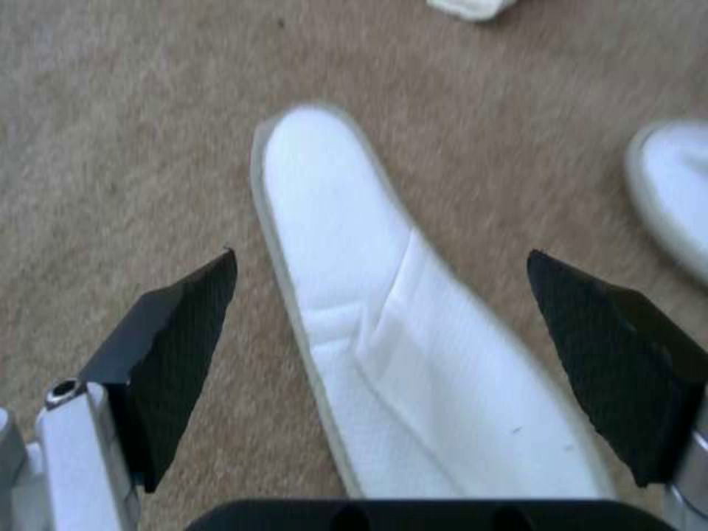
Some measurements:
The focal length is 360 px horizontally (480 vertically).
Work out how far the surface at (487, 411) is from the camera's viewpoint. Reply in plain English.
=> 15.9 cm.
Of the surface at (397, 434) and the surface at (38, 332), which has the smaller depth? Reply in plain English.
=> That's the surface at (397, 434).
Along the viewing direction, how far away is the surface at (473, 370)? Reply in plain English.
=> Its depth is about 16.6 cm.
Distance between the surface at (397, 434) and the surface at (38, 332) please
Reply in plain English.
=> Around 21.5 cm, point to point.
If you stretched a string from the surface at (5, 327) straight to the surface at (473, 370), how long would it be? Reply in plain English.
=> Somewhere around 26.9 cm.
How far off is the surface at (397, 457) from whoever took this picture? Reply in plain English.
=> I'd say 15.9 cm.
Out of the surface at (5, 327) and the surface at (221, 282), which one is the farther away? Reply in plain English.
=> The surface at (5, 327) is more distant.
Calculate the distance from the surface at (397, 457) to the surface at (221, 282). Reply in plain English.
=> They're about 9.8 cm apart.
